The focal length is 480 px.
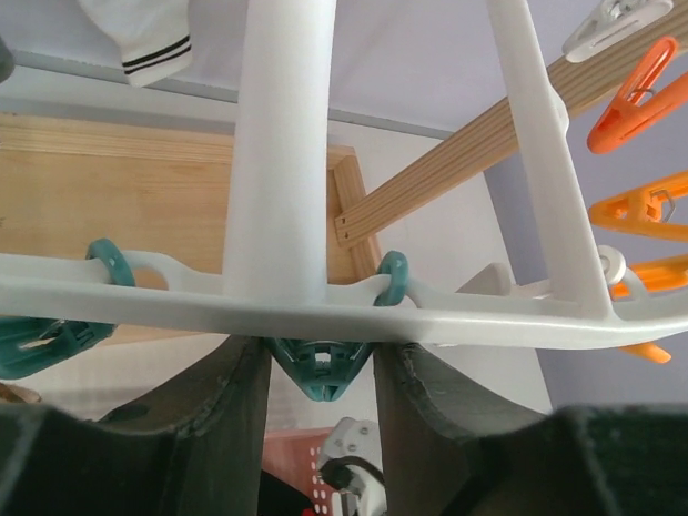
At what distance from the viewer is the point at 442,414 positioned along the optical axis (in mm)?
71

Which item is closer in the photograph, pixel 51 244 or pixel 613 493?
pixel 613 493

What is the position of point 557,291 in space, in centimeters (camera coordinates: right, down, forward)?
(5.7, 0.9, 12.9)

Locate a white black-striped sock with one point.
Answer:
(145, 39)

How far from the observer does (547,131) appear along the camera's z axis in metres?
0.144

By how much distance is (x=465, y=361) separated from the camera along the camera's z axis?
0.734m

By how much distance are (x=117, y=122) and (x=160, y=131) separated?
72 mm

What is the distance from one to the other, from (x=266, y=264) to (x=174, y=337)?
451 millimetres

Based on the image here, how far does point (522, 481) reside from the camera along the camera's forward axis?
1.75 inches

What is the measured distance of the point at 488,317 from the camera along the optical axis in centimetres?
11.3

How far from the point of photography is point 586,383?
0.811 meters

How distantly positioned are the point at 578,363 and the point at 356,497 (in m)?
0.628

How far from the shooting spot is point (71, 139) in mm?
523

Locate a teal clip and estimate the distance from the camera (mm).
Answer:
(321, 366), 124 mm

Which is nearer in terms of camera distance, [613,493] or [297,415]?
[613,493]

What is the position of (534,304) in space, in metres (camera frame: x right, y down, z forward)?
(0.047, 0.012, 0.120)

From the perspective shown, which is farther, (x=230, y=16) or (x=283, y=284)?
(x=230, y=16)

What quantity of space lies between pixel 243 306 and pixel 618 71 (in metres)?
0.372

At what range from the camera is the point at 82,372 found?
0.467 m
